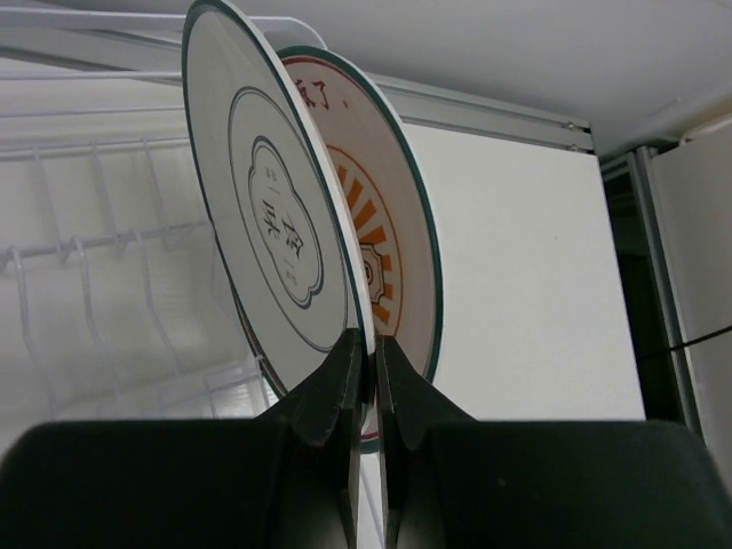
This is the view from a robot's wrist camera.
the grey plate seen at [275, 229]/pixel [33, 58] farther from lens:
pixel [33, 58]
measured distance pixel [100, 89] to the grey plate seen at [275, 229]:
221 mm
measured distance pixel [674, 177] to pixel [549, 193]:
314 mm
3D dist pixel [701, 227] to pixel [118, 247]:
724 mm
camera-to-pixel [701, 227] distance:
636 mm
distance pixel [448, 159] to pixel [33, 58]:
332 mm
